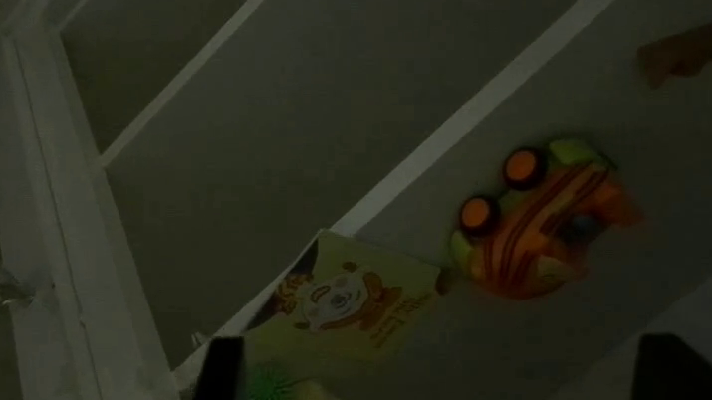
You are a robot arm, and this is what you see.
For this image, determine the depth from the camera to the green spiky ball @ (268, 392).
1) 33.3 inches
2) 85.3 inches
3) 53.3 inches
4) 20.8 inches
4
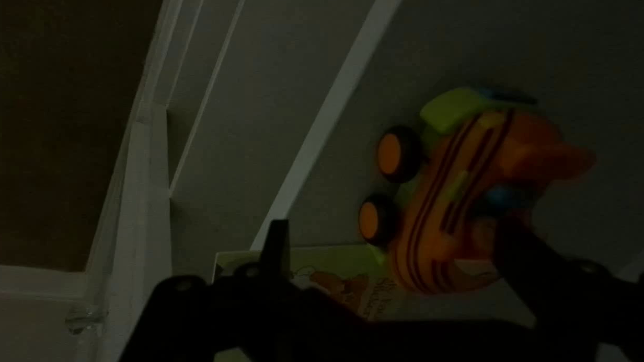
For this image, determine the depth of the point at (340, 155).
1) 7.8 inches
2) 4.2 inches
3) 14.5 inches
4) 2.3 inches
1
